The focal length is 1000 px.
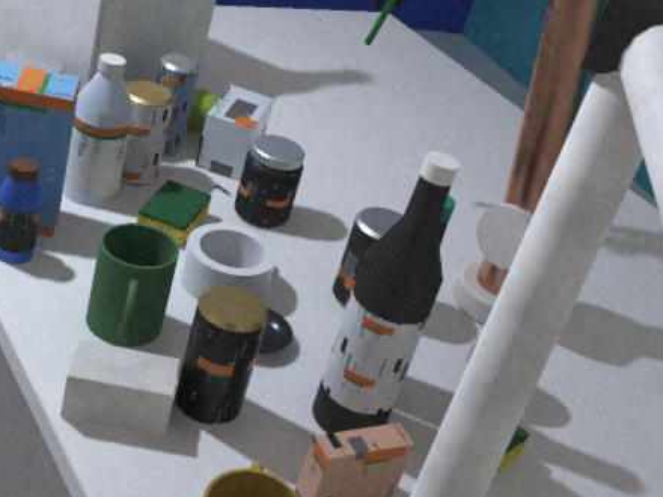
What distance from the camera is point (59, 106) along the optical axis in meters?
1.043

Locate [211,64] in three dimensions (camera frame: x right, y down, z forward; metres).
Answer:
(-0.202, -0.312, 1.667)

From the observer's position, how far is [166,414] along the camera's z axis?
2.980 feet

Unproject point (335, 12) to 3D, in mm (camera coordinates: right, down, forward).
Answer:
(8, -492, 2062)

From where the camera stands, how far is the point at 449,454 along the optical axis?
66.5 centimetres

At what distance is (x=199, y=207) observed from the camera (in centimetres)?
121.2

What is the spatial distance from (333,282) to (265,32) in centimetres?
79.9

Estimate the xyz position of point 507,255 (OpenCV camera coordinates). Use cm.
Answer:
(20.6, 0.8, 117.4)

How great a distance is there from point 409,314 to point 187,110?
0.561 m

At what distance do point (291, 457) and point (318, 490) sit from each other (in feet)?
0.252

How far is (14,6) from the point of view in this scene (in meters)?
1.238

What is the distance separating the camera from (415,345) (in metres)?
0.938

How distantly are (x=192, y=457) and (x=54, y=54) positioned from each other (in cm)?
59.4

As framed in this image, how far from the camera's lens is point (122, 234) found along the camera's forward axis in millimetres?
1019

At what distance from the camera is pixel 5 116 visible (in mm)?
1044

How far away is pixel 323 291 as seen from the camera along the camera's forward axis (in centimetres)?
118.9
